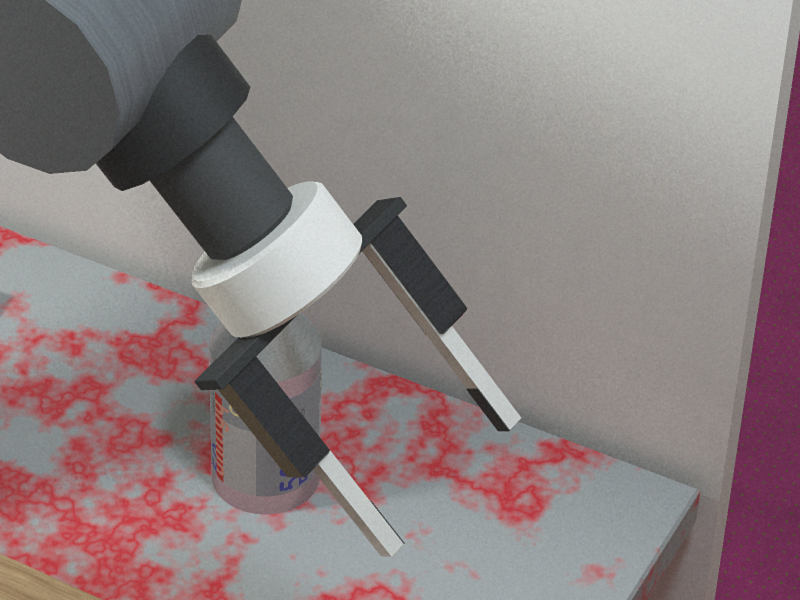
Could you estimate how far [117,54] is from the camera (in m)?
1.213

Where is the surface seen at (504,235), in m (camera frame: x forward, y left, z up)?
(1.658, -0.060, 0.037)

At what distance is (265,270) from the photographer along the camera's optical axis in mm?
1277

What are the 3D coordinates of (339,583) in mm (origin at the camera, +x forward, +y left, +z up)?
(1627, 34, -161)

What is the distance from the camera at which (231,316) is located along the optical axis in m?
1.296

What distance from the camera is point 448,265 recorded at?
169.4 centimetres

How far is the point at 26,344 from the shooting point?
176.9 centimetres

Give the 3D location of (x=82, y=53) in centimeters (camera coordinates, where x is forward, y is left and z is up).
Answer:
(120.9, 13.4, 10.4)

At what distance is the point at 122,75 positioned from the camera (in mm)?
1217

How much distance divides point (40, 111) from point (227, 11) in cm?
10.2

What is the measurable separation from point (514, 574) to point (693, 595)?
0.568ft

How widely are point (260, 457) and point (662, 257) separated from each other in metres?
0.255

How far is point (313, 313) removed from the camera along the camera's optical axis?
177.5 centimetres

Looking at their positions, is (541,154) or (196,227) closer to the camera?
(196,227)

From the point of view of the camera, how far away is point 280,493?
5.434ft

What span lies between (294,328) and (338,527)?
5.20 inches

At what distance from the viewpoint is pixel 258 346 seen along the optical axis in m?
1.296

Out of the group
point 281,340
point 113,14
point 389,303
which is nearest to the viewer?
point 113,14

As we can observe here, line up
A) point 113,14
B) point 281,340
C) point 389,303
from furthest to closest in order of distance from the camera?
1. point 389,303
2. point 281,340
3. point 113,14

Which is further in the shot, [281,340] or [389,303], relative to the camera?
[389,303]

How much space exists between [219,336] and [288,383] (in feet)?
0.157

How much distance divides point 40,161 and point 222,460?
422 mm
